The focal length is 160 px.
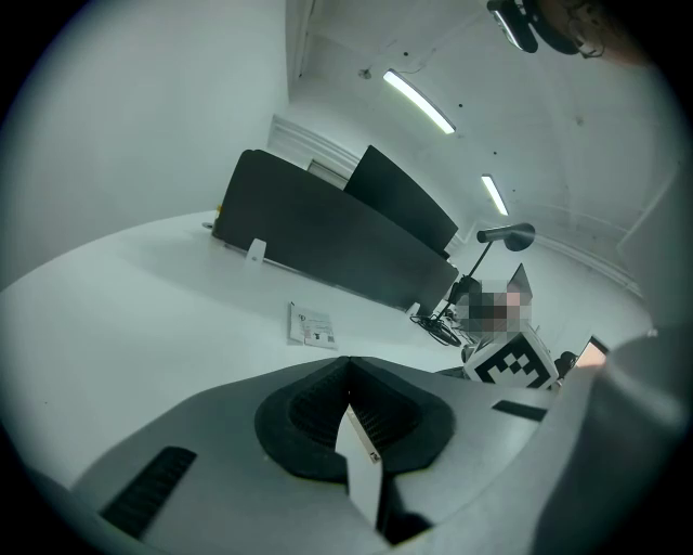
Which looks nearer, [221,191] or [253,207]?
[253,207]

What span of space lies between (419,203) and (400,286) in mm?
357

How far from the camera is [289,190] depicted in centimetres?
34.3

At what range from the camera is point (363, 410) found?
0.08m

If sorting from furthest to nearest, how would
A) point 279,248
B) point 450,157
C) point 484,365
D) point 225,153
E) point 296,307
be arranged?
point 450,157 → point 225,153 → point 279,248 → point 296,307 → point 484,365

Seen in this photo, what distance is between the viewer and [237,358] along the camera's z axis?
157 millimetres

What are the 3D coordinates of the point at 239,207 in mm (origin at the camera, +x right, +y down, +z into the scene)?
(-256, -162, 329)

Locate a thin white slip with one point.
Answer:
[363, 473]

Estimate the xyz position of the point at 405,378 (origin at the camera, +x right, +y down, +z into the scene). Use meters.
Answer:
(0.028, 0.050, 0.069)

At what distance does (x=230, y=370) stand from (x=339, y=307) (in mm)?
286

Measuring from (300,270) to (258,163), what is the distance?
288 mm

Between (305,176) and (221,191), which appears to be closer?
(305,176)

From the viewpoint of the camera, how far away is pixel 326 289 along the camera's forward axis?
1.495 ft

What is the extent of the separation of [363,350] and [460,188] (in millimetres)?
4728

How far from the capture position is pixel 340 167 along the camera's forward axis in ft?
9.60

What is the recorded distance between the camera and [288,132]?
230.8 centimetres

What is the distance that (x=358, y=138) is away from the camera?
257.1 cm

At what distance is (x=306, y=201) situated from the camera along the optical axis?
0.36m
